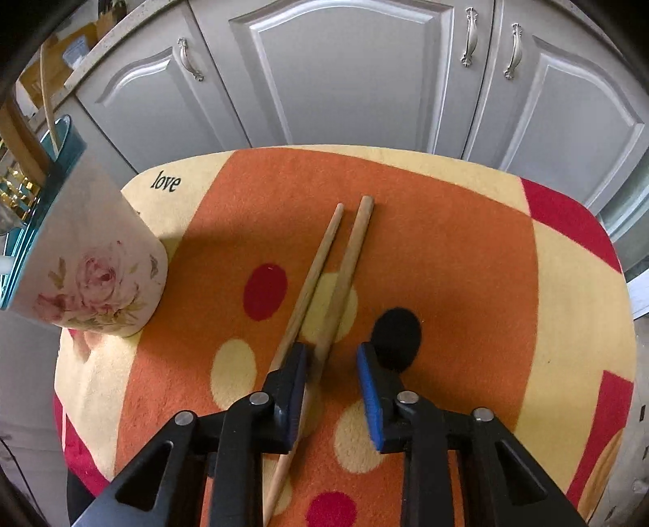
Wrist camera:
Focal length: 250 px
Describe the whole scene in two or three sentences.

Two wooden sticks lie close together on a rounded surface with a colourful orange, cream and crimson pattern, between the dark jaws of a gripper. A container decorated with pink roses stands at the left. Grey cabinets with metal handles are in the background.

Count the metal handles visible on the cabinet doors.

There are three metal handles visible.

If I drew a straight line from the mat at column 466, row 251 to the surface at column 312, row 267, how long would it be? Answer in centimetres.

9.5

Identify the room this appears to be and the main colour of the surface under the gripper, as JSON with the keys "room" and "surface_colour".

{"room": "kitchen", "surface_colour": "orange"}

